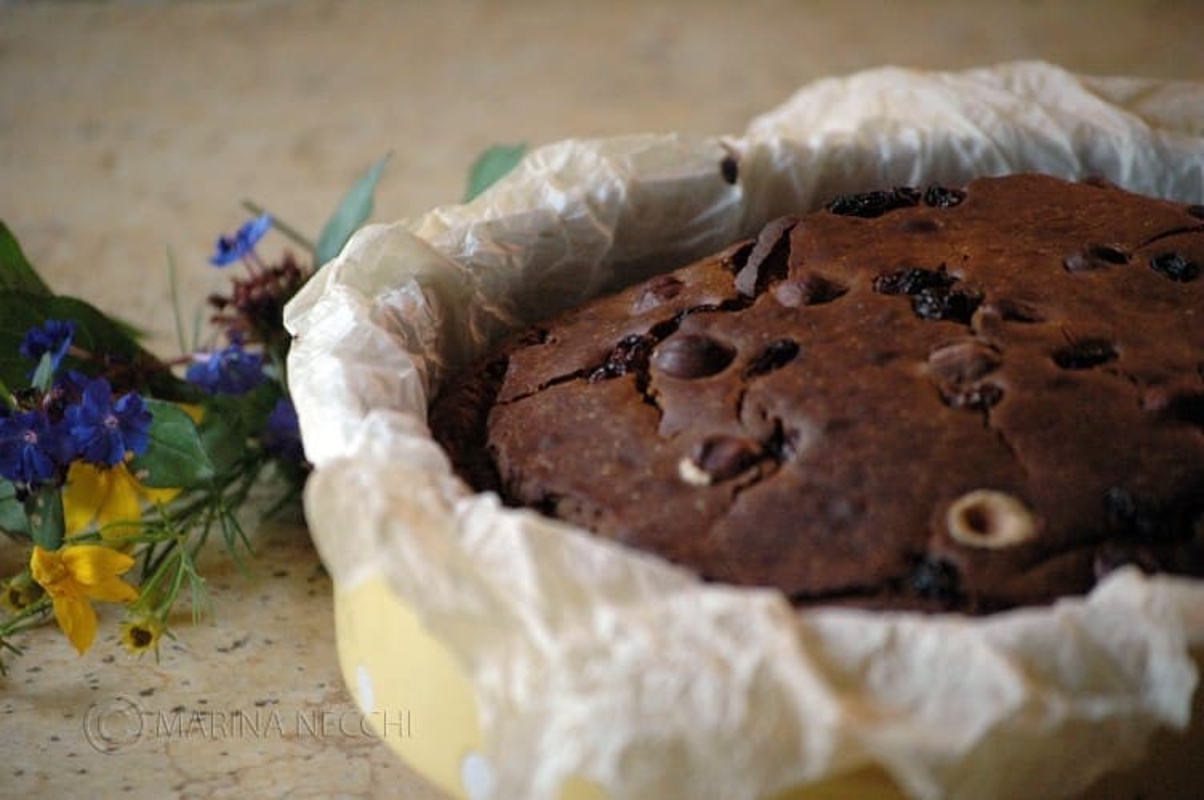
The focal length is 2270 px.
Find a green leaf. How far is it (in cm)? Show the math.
Pixel: (349, 213)
Opposite edges: (317, 264), (388, 154)
Size in the image = √((388 - 317)² + (264 - 154)²) = 131 px
True size ≈ 2.8 cm
Depth = focal length × true size / size in the image = 2270 × 2.8 / 131 = 48.5 cm
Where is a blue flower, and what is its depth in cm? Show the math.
Pixel: (108, 424)
Opposite edges: (68, 408), (148, 440)
Size in the image = √((148 - 68)² + (440 - 408)²) = 86 px
True size ≈ 1.6 cm
Depth = focal length × true size / size in the image = 2270 × 1.6 / 86 = 42.2 cm
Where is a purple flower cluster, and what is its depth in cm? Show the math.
Pixel: (226, 370)
Opposite edges: (184, 373), (261, 368)
Size in the image = √((261 - 184)² + (373 - 368)²) = 77 px
True size ≈ 1.5 cm
Depth = focal length × true size / size in the image = 2270 × 1.5 / 77 = 44.2 cm
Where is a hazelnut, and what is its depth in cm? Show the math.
Pixel: (990, 520)
Opposite edges: (945, 516), (1035, 525)
Size in the image = √((1035 - 945)² + (525 - 516)²) = 90 px
True size ≈ 1.4 cm
Depth = focal length × true size / size in the image = 2270 × 1.4 / 90 = 35.3 cm
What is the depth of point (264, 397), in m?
0.457
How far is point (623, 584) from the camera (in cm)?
34.0
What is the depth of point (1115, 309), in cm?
39.8
